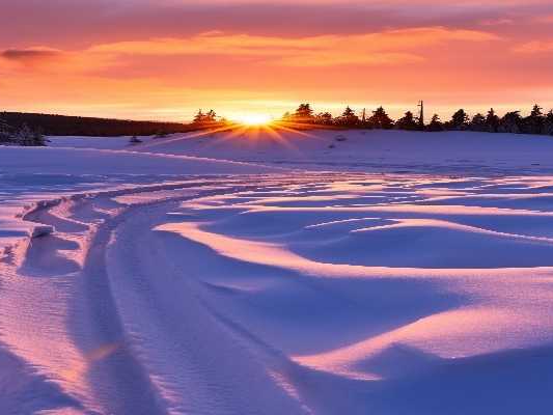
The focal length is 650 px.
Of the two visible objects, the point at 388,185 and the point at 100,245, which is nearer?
the point at 100,245

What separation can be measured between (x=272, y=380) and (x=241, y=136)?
3621 cm

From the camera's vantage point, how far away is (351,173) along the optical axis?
17832mm

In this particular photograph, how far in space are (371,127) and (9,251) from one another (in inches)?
1572

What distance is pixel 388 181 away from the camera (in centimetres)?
1458

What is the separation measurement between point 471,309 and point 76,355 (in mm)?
1881

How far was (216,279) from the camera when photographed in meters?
4.44

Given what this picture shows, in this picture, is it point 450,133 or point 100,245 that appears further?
point 450,133

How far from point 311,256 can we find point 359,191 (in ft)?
20.6

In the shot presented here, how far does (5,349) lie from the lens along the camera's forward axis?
302 cm

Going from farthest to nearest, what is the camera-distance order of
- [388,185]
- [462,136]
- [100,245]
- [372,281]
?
[462,136]
[388,185]
[100,245]
[372,281]

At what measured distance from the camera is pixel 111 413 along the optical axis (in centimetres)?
243

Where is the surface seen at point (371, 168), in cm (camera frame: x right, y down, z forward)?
(304, -124, 2072)

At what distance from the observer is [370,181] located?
14.5 metres

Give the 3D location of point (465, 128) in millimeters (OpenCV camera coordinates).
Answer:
(13332, -5603, 45894)

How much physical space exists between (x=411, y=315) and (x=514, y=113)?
49.5 meters

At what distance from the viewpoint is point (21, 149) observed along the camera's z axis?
20.1 metres

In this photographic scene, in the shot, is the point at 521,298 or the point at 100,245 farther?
the point at 100,245

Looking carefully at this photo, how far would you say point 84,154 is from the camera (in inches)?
801

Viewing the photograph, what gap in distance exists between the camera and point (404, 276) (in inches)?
157

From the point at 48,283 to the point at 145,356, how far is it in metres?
1.71

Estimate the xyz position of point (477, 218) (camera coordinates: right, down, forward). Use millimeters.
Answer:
(1982, 107, 6399)

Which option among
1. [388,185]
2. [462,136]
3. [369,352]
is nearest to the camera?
[369,352]
